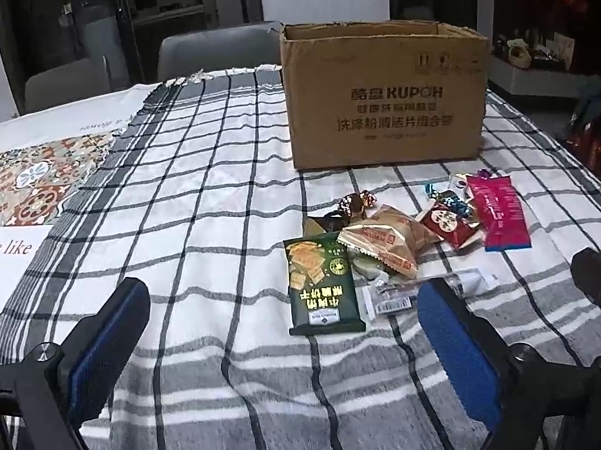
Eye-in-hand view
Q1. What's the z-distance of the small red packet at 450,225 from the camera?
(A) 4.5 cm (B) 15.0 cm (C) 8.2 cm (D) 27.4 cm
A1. (D) 27.4 cm

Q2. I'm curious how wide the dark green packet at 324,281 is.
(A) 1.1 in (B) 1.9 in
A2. (B) 1.9 in

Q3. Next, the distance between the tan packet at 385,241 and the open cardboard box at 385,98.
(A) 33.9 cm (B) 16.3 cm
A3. (B) 16.3 cm

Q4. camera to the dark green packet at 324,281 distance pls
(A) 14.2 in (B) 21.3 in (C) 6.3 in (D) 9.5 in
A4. (D) 9.5 in

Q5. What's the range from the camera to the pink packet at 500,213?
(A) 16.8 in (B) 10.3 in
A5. (B) 10.3 in

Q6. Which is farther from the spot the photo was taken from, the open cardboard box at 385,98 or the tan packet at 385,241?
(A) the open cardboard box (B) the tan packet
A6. (A) the open cardboard box

